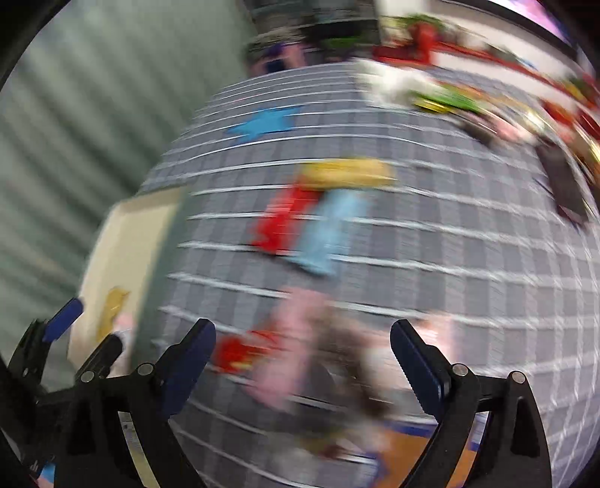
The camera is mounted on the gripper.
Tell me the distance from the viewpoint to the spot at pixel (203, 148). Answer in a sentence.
In this image, the depth of the spot at pixel (203, 148) is roughly 12.4 inches.
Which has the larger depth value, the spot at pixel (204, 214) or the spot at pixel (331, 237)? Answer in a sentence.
Given the spot at pixel (204, 214) and the spot at pixel (331, 237), the farther one from the lens is the spot at pixel (204, 214).
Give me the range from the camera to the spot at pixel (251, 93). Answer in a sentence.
From where the picture was taken, the spot at pixel (251, 93) is about 15.0 inches away.
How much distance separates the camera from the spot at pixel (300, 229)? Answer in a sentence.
In camera coordinates, the spot at pixel (300, 229) has a depth of 7.8 inches.
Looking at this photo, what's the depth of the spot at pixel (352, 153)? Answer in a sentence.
The range from the camera to the spot at pixel (352, 153) is 8.7 inches.
